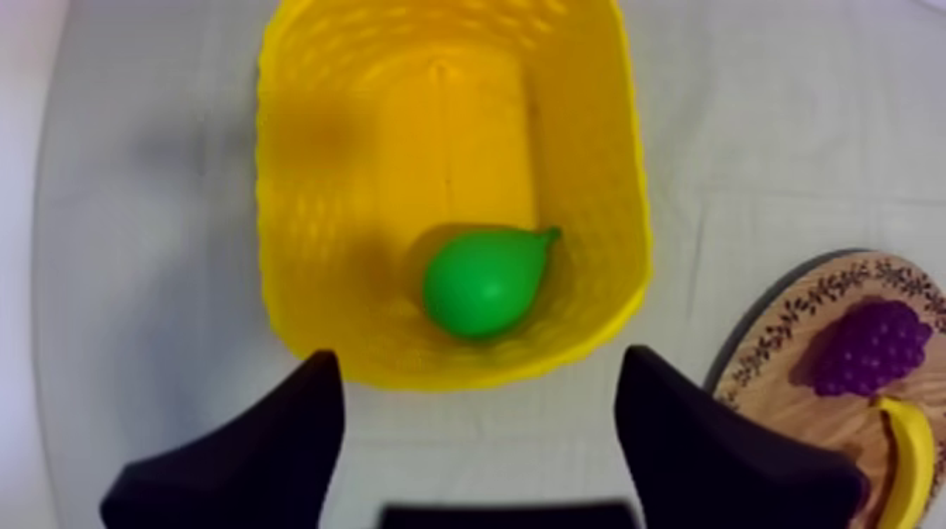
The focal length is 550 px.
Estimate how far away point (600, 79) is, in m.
0.285
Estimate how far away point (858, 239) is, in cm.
37.8
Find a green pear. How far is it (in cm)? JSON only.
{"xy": [483, 282], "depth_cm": 30.4}
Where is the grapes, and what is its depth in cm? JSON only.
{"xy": [873, 345], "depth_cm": 32.9}
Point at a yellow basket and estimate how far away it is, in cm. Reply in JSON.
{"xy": [598, 169], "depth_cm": 30.3}
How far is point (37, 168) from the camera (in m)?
0.347
